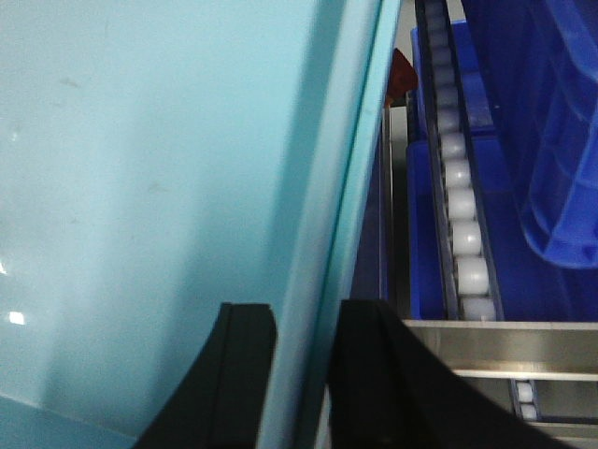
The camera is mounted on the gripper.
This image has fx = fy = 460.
Q1. What's the range from the camera to the surface at (x=450, y=426)?
A1. Around 6.6 centimetres

Q2. Measure how much further back the surface at (x=288, y=167) is relative to the surface at (x=350, y=113).
A2. Around 5.3 centimetres

Q3. Estimate the camera's range to the surface at (x=447, y=424).
A3. Around 6.6 centimetres

Q4. Going by depth from the camera, is the surface at (x=162, y=426) the nearer one relative to the surface at (x=351, y=46)?
A4. Yes

Q5. Give the depth of the surface at (x=295, y=214) relative to the camera.
A5. Around 18.2 centimetres

Q6. What distance is there between the surface at (x=295, y=214) and the surface at (x=350, y=113)?
A6. Around 6.2 centimetres

